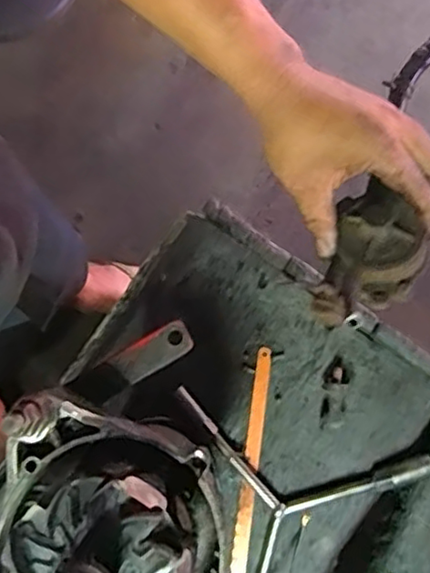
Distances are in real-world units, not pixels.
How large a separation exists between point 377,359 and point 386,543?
148 mm

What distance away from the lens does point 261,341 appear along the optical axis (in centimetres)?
56.0

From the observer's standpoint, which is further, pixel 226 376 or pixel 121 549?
pixel 226 376

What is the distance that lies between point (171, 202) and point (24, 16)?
0.597 m

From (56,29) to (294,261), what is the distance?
1207mm

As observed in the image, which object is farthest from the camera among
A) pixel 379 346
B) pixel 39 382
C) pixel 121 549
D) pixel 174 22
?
pixel 39 382

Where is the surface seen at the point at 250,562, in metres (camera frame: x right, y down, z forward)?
(0.032, 0.220, 0.553)

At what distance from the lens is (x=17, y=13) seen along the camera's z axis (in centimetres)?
144.1

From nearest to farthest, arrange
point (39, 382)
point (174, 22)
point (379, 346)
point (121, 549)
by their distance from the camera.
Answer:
point (121, 549), point (174, 22), point (379, 346), point (39, 382)

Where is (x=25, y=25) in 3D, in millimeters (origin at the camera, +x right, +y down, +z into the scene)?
(-477, -656, 1451)

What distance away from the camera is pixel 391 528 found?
54.9 centimetres

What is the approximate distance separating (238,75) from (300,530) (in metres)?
0.378

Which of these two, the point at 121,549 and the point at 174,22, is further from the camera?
the point at 174,22

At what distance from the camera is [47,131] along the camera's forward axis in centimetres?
145.7

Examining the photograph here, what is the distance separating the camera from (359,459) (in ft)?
1.787

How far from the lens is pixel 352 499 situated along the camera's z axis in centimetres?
54.8

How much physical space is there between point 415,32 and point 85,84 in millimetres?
840

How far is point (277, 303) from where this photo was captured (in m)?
0.554

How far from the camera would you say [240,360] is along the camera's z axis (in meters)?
0.560

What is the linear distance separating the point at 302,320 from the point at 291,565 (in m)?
0.196

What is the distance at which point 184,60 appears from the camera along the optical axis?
148.3 centimetres

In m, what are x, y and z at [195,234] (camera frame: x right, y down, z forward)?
(-0.018, -0.052, 0.567)
